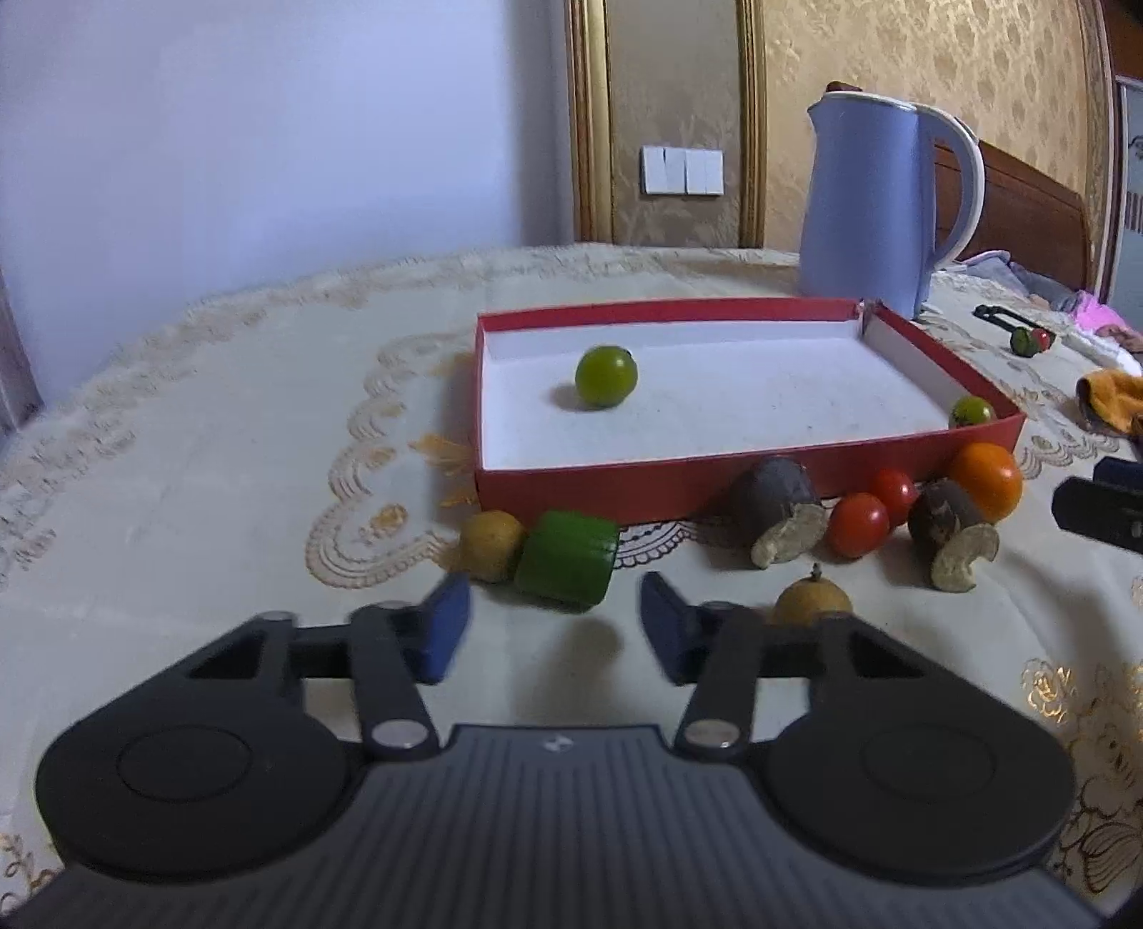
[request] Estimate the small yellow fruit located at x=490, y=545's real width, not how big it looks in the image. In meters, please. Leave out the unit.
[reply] 0.022
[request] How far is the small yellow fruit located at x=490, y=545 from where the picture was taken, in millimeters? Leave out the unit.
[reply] 186
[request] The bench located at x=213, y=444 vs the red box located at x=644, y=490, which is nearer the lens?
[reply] red box
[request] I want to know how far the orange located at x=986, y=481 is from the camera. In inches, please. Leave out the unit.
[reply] 7.5
